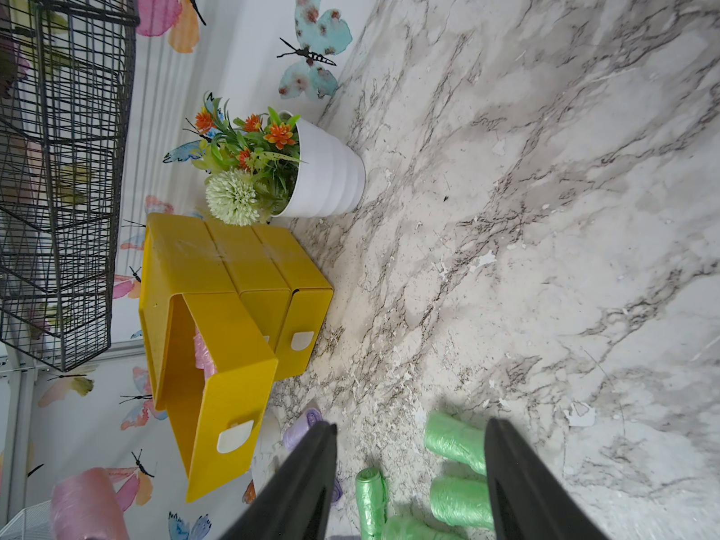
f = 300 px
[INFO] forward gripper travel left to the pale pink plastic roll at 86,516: 0.08 m.
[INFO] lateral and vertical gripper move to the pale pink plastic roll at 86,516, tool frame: Left: 0.28 m / down: 0.21 m.
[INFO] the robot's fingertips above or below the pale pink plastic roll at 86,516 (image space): Above.
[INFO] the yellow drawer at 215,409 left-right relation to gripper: Left.
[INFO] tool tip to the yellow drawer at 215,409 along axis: 0.15 m.
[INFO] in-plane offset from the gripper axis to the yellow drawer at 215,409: Left: 0.19 m / down: 0.17 m.
